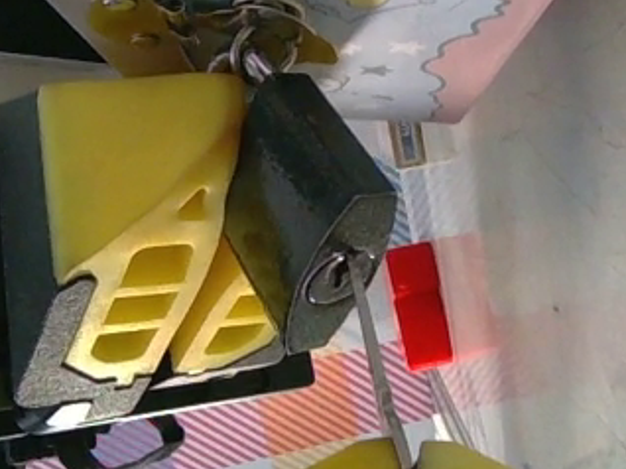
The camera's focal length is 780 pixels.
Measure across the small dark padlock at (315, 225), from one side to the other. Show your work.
Actual span ~ 3.2 cm
Edges: (250, 102), (351, 292)
Span in pixels = sqrt((351 - 250)**2 + (292 - 102)**2) = 215 px
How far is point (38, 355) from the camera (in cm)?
13.1
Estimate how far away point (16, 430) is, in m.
0.16
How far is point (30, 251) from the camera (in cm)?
12.8
